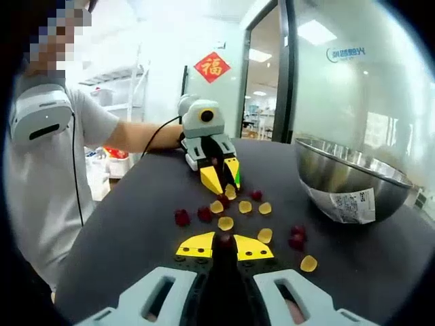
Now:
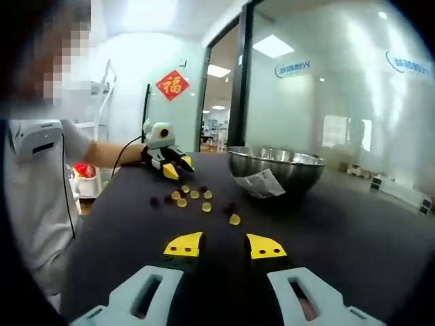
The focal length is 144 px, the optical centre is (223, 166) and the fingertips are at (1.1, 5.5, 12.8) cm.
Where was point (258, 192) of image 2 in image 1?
[340, 215]
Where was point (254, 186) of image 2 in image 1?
[340, 208]
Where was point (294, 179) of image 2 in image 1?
[381, 201]
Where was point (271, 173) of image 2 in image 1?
[372, 195]
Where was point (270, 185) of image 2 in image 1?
[363, 211]
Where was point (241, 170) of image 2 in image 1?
[318, 176]
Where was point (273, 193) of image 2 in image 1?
[360, 220]
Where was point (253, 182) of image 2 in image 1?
[342, 202]
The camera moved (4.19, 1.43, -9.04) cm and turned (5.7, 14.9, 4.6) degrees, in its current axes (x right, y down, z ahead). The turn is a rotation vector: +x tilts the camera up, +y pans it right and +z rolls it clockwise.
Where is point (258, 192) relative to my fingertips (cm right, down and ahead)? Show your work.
Match in image 1: (340, 215)
Lens distortion: too large to triangulate
Depth ≈ 22.4 cm
Right of the camera ≈ 5.7 cm
Down from the camera ≈ 4.1 cm
From the fingertips = (right, down, depth) - fingertips = (5.7, 4.1, 22.4) - (1.1, 5.5, 12.8) = (4.6, -1.4, 9.6) cm
Is that point where the fingertips would close? no
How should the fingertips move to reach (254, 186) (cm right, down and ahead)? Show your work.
Match in image 1: (340, 208)
Lens distortion: too large to triangulate
Depth ≈ 21.7 cm
Right of the camera = (x - centre x) × depth / focal length = (254 - 223) × 21.7 / 144 = 4.7 cm
Down from the camera = (y - centre y) × depth / focal length = (186 - 166) × 21.7 / 144 = 3.0 cm
From the fingertips = (right, down, depth) - fingertips = (4.7, 3.0, 21.7) - (1.1, 5.5, 12.8) = (3.6, -2.5, 8.9) cm
Is that point where the fingertips would close? no
